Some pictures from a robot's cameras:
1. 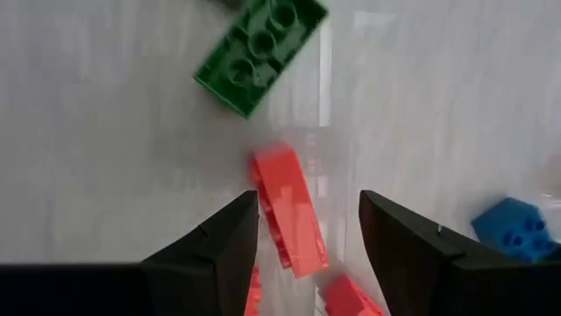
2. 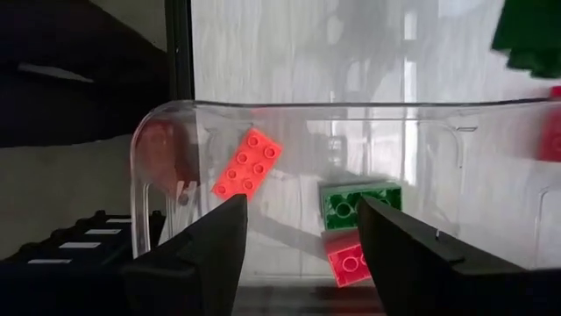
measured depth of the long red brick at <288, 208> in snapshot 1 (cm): 14
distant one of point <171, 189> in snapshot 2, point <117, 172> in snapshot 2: point <117, 172> in snapshot 2
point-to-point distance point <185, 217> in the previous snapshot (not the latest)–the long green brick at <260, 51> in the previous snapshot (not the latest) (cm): 10
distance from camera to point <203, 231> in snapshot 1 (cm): 7
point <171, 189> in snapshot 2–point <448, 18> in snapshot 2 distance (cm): 28
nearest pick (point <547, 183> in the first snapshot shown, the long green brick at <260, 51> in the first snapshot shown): long green brick at <260, 51> in the first snapshot shown
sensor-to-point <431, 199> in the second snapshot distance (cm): 26
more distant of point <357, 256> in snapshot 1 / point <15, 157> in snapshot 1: point <357, 256> in snapshot 1
